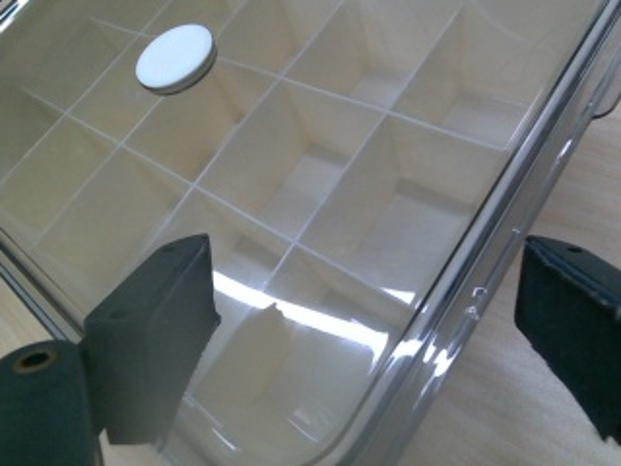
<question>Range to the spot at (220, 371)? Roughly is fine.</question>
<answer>6 inches</answer>
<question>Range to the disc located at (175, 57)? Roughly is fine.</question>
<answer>7 inches</answer>
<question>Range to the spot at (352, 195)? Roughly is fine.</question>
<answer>7 inches</answer>
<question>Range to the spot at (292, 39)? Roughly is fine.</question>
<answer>10 inches</answer>
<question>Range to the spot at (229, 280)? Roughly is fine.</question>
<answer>8 inches</answer>
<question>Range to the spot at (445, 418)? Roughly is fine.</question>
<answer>6 inches</answer>
